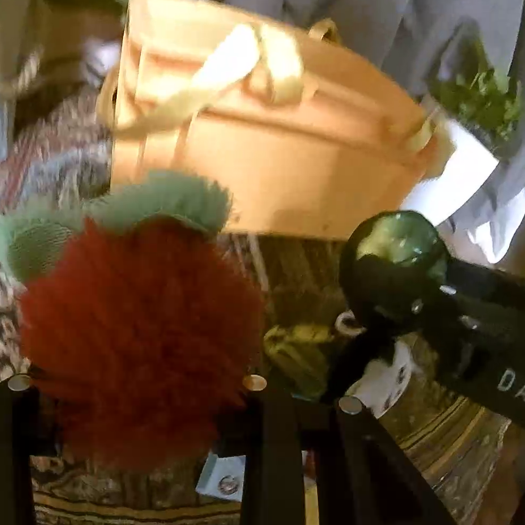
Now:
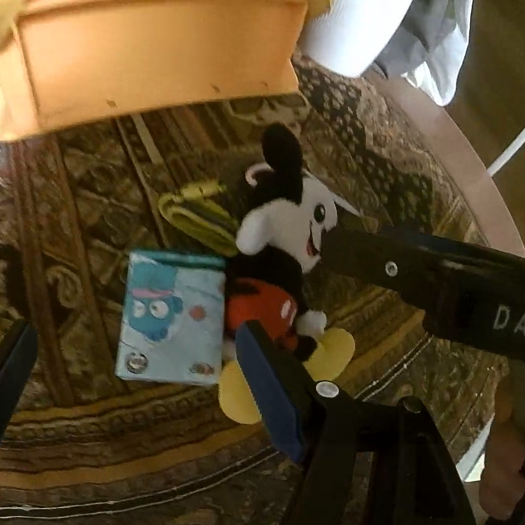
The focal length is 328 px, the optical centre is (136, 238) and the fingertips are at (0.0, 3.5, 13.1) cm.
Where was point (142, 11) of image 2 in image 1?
[301, 144]
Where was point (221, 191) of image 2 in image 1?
[329, 340]
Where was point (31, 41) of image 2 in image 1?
[199, 136]
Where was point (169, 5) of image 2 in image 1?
[323, 144]
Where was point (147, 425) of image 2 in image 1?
out of view
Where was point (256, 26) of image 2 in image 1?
[379, 180]
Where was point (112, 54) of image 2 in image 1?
[259, 173]
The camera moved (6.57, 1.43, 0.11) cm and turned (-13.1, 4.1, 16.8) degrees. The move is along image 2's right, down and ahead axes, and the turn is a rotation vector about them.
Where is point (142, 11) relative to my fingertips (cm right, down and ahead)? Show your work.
In image 1: (301, 144)
Lens distortion: too large to triangulate
Estimated depth ≈ 18.0 cm
Right of the camera ≈ 0.4 cm
Down from the camera ≈ -15.1 cm
From the fingertips = (right, down, depth) − fingertips = (0.4, -15.1, 18.0) − (0.0, 3.5, 13.1) = (0.4, -18.6, 4.9) cm
If I closed now, would that point be between the fingertips? no
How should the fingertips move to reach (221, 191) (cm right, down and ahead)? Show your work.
In image 1: (329, 340)
Lens distortion: too large to triangulate
Estimated depth ≈ 18.6 cm
Right of the camera ≈ 5.0 cm
Down from the camera ≈ -2.8 cm
From the fingertips = (right, down, depth) − fingertips = (5.0, -2.8, 18.6) − (0.0, 3.5, 13.1) = (5.0, -6.3, 5.5) cm
If I closed now, would that point be between the fingertips? no
